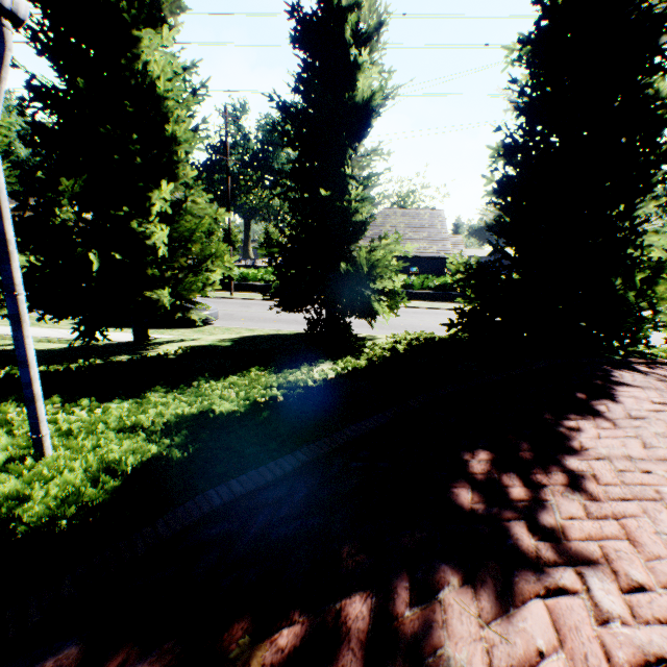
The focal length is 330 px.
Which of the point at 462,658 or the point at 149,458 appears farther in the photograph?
the point at 149,458

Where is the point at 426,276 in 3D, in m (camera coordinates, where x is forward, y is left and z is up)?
(25.89, -7.24, 4.41)

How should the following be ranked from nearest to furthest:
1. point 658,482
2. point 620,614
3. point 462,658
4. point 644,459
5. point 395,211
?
1. point 462,658
2. point 620,614
3. point 658,482
4. point 644,459
5. point 395,211

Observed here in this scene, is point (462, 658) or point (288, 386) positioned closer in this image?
point (462, 658)

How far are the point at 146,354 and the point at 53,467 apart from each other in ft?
17.0

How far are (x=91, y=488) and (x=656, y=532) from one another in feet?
12.8

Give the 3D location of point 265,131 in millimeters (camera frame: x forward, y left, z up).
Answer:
(77812, 15927, 47052)

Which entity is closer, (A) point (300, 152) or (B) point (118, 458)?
(B) point (118, 458)

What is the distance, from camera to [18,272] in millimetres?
2482

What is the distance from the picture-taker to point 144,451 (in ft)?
9.50

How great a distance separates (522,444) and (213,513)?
9.07 ft

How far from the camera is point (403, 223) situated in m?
30.5

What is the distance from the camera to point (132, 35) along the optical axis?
7262 millimetres

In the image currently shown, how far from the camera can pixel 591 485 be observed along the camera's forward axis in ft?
8.59

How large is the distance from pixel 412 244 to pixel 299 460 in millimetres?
28294

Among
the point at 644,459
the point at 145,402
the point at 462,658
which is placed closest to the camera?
the point at 462,658

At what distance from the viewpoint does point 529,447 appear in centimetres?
311

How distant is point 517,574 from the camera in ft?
6.02

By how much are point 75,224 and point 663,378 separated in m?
11.9

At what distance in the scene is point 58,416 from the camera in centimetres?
364

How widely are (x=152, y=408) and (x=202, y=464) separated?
197 cm

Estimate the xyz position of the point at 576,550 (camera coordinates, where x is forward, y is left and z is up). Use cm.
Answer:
(201, -146, -131)

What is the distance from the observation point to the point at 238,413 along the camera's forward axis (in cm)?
395
